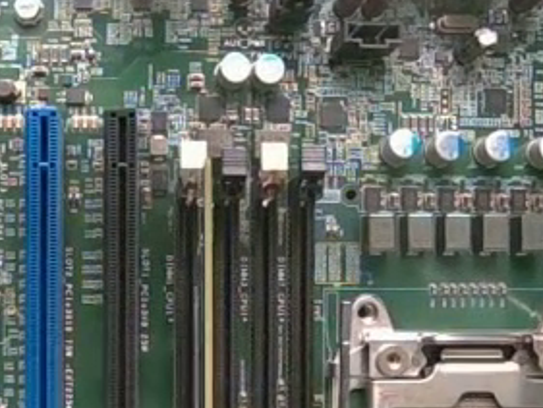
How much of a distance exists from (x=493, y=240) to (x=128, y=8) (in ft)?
0.386

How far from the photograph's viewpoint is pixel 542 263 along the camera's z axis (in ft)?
0.737

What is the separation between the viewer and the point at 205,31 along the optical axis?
0.216 m

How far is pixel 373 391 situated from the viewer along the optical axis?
20.7 cm

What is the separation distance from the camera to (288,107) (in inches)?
8.53

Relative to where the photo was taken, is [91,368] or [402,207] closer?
[91,368]

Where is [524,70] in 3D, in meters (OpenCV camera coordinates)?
(0.069, -0.036, 0.231)

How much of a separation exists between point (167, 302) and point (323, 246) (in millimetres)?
46

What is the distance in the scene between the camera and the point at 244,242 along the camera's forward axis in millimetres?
208

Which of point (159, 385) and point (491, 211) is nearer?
point (159, 385)

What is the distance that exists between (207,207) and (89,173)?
0.038 m

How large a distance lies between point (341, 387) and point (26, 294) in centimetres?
8.6

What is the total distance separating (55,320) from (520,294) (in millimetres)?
129

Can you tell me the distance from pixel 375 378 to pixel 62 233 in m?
0.093

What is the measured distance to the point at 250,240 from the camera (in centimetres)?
20.9

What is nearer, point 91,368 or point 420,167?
point 91,368

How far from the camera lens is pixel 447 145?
0.710 feet

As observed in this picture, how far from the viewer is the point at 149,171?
20.8cm

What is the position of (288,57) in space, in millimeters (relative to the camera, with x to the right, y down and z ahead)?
(4, -40, 219)

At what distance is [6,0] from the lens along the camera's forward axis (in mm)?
207

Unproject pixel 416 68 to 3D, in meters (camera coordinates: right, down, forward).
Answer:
(0.039, -0.037, 0.225)
